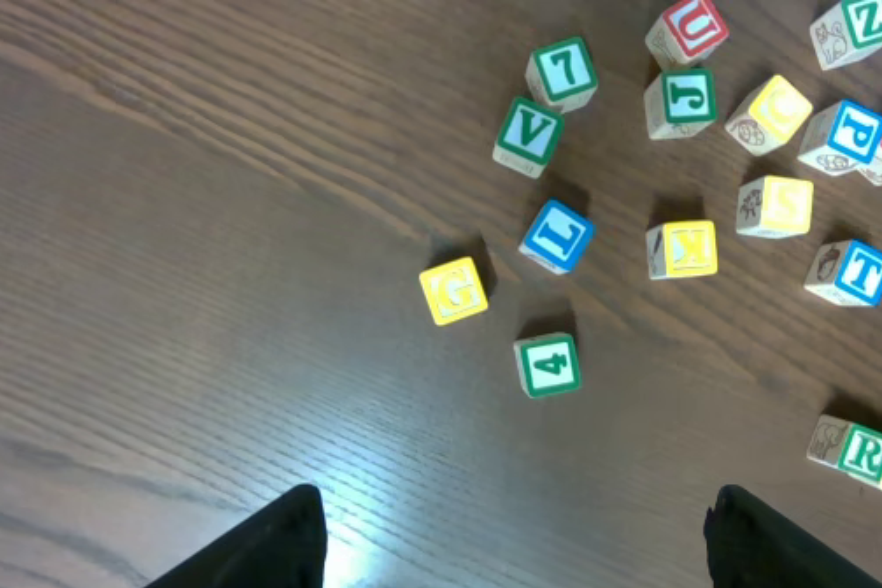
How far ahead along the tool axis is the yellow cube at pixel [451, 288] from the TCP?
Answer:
Roughly 212 millimeters.
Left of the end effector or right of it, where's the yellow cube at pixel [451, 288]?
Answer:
I'd say left.
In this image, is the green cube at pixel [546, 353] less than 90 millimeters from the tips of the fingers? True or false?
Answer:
false
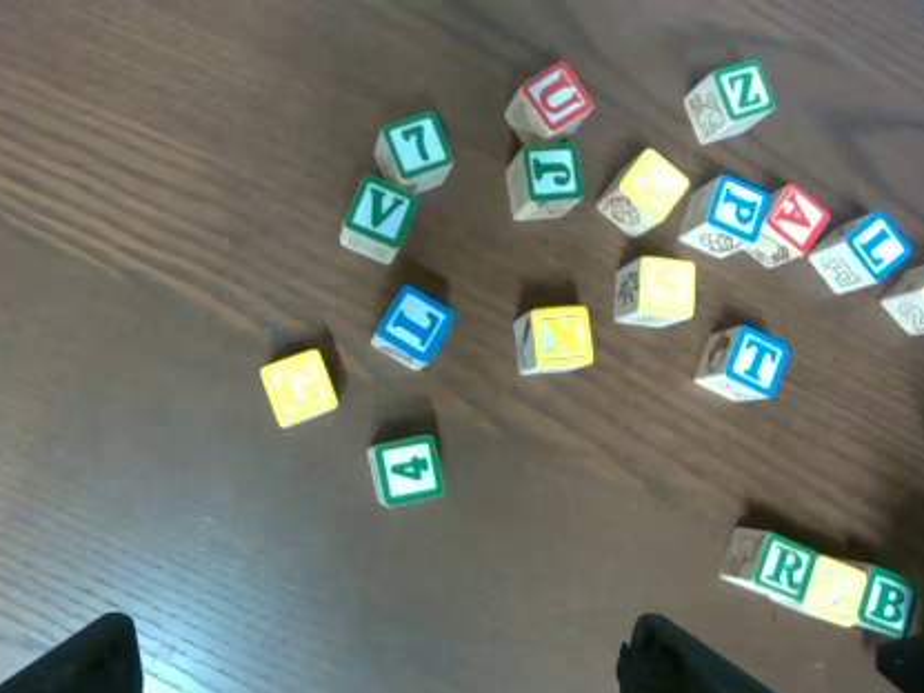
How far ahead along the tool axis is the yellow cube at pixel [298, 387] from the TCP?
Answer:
Roughly 243 millimeters.
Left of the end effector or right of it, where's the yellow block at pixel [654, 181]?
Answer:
I'd say right.
